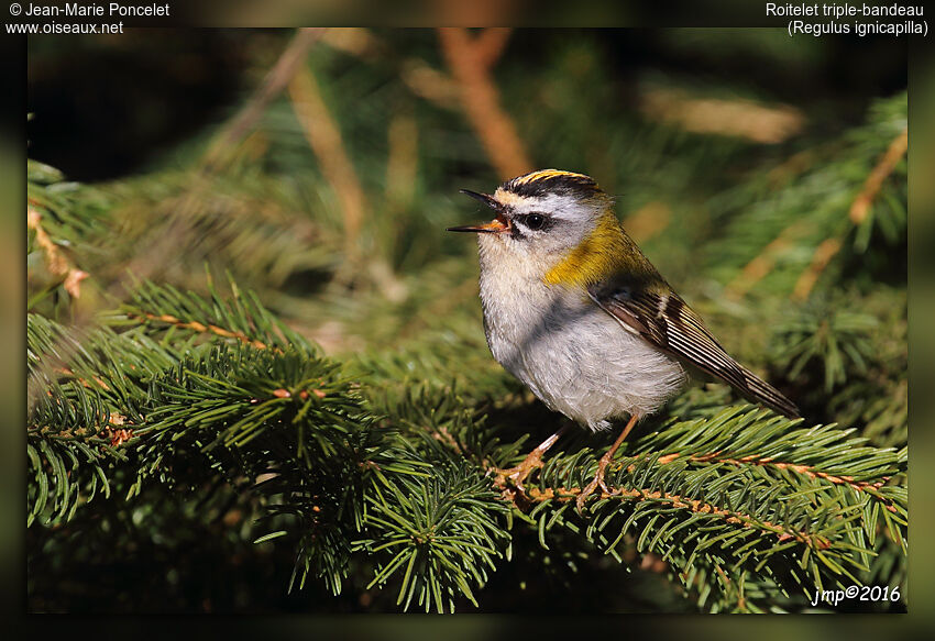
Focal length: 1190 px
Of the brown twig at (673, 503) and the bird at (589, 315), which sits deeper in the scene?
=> the bird
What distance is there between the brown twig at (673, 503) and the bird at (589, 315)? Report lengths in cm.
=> 5.3 centimeters
